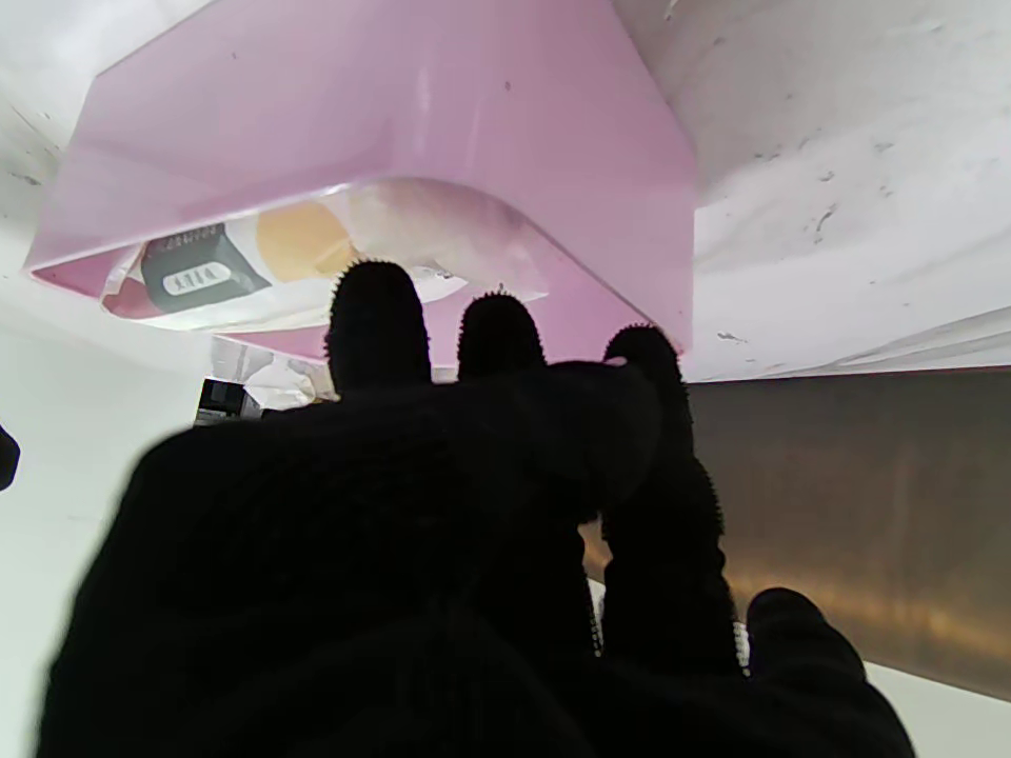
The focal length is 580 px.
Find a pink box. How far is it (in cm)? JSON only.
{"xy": [292, 98], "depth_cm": 10.6}
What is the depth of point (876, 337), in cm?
31.0
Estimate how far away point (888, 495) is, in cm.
36.5
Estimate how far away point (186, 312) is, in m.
0.156
